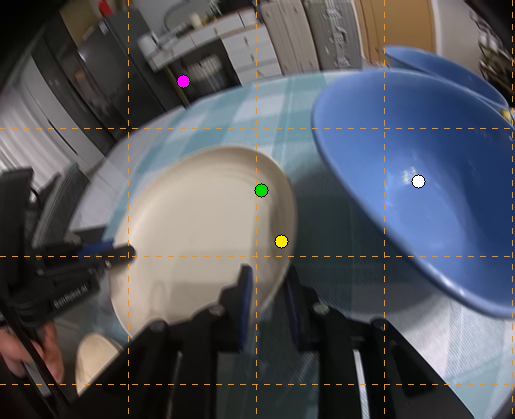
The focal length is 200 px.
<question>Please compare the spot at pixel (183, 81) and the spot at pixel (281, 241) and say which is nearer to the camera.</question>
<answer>the spot at pixel (281, 241)</answer>
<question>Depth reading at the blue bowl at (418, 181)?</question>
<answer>124 millimetres</answer>
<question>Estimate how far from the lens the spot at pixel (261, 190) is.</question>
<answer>172 millimetres</answer>
